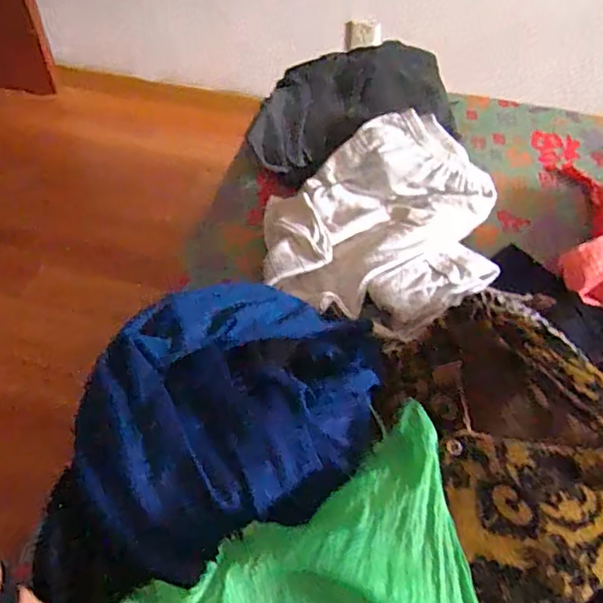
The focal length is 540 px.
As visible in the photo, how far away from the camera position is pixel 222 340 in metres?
0.537

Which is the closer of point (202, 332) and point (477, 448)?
point (477, 448)

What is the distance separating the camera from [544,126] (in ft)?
3.335

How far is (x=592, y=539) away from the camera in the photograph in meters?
0.444

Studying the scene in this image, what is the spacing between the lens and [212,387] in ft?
1.695

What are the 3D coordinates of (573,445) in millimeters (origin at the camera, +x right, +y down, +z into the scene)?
(229, 121, 452)

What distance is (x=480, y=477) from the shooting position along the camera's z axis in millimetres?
460

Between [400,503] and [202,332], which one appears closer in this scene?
[400,503]

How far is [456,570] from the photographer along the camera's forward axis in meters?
0.429

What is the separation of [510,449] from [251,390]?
0.773 feet

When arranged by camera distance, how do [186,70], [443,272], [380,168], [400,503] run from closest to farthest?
1. [400,503]
2. [443,272]
3. [380,168]
4. [186,70]

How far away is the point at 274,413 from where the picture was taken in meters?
0.504

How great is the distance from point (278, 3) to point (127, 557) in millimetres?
1180

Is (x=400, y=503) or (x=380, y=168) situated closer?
(x=400, y=503)

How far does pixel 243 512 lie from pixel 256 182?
23.53 inches

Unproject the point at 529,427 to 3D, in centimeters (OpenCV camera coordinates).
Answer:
(19.5, 10.8, 46.0)

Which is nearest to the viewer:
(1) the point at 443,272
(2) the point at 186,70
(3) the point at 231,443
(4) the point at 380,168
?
(3) the point at 231,443

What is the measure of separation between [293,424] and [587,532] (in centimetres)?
26.1

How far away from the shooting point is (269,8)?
1248mm

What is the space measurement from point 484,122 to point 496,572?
0.824m

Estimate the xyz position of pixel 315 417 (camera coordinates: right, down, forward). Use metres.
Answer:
(0.013, 0.107, 0.496)

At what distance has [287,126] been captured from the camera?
0.903 m

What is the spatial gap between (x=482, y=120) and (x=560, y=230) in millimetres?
290
